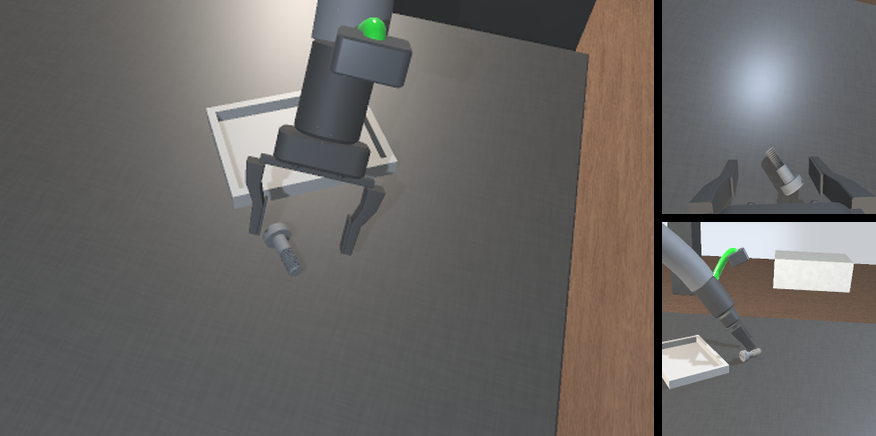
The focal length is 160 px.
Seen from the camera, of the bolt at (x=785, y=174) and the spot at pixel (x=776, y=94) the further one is the spot at pixel (x=776, y=94).
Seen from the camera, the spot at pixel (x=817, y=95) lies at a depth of 0.234 metres.
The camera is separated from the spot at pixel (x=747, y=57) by 0.241 metres.
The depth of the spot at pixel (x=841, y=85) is 0.252 metres.
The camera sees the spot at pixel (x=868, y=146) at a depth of 0.213 metres.
